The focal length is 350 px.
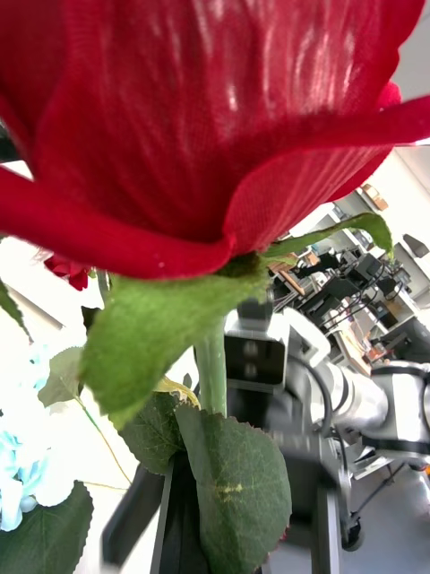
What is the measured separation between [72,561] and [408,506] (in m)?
4.02

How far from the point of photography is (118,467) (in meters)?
0.50

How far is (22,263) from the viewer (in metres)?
0.62

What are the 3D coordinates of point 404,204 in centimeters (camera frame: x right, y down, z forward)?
(213.8, -91.8, 389.8)

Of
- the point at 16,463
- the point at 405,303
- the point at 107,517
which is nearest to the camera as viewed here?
the point at 16,463

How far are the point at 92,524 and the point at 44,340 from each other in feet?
0.89

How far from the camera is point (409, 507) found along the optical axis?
330.3cm

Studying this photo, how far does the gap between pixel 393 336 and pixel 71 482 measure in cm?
332.5

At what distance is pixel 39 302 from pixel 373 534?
2.92m

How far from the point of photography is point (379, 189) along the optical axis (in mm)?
3883

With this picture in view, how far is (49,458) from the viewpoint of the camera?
0.993 feet

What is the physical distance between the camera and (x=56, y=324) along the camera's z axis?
1.955ft

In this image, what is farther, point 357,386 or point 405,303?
point 405,303

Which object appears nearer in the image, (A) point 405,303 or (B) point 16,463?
(B) point 16,463

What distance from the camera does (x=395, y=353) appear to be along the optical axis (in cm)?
302.0

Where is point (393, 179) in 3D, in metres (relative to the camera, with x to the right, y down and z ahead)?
(1.979, -1.176, 3.821)

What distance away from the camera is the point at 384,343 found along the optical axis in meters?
3.04

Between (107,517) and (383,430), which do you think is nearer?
(107,517)

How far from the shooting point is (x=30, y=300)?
0.57 metres

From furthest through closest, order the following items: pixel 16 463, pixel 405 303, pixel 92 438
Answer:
pixel 405 303, pixel 92 438, pixel 16 463

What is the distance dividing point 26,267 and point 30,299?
7.9 centimetres

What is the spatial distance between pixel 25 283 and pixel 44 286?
4.3cm

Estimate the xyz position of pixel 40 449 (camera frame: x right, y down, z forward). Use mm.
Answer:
(-150, 142, 304)
